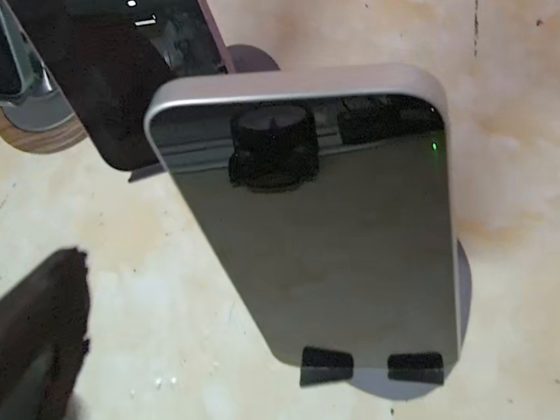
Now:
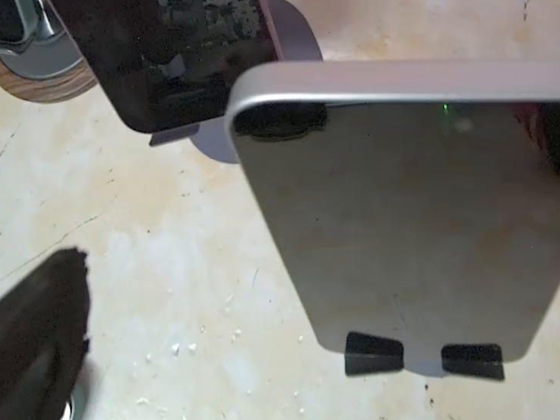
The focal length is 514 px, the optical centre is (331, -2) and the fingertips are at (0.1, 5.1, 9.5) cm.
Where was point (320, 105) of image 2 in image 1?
[225, 109]
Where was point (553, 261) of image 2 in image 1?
[470, 271]
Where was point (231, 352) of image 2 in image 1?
[209, 384]
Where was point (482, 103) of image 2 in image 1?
[342, 99]
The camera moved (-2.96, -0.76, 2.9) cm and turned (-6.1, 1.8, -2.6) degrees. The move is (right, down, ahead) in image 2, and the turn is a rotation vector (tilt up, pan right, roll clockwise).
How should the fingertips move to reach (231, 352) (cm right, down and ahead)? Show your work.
In image 1: (209, 384)
Lens distortion: small
Without the rotation = (209, 384) rotated by (6.1, -1.8, 2.6) degrees = (186, 301)
Disparity in y = 301 - 352 = -51 px
Pixels from centre = 301 - (-2) = 303 px
Depth = (focal length · move down - pixels from centre · move ahead) / disparity = (514 · (-0.76) - 303 · 2.9) / (-51) = (-390.64 - 878.7) / (-51) = -1269.34 / (-51) = 24.9 cm
Right of the camera ≈ -4.9 cm
Down from the camera ≈ 16.0 cm
From the fingertips = (right, down, depth) - fingertips = (-4.9, 16.0, 24.9) - (0.1, 5.1, 9.5) = (-5.0, 10.9, 15.4) cm
Between the fingers? no
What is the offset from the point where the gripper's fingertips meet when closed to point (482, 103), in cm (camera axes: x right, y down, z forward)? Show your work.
In image 1: (342, 99)
Lens distortion: small
Without the rotation = (342, 99) rotated by (6.1, -1.8, 2.6) degrees = (323, 43)
Disparity in x = 323 - 482 = -159 px
Pixels from centre = 323 - 331 = -8 px
Depth = (focal length · move right - pixels from centre · move ahead) / disparity = (514 · (-2.96) - (-8) · 2.9) / (-159) = (-1521.44 - (-23.2)) / (-159) = -1498.24 / (-159) = 9.4 cm
Right of the camera = (x - centre x) · depth / focal length = (482 - 331) · 9.4 / 514 = 2.8 cm
Down from the camera = (y - centre y) · depth / focal length = (103 - (-2)) · 9.4 / 514 = 1.9 cm
From the fingertips = (right, down, depth) - fingertips = (2.8, 1.9, 9.4) - (0.1, 5.1, 9.5) = (2.7, -3.2, -0.1) cm
Between the fingers? no
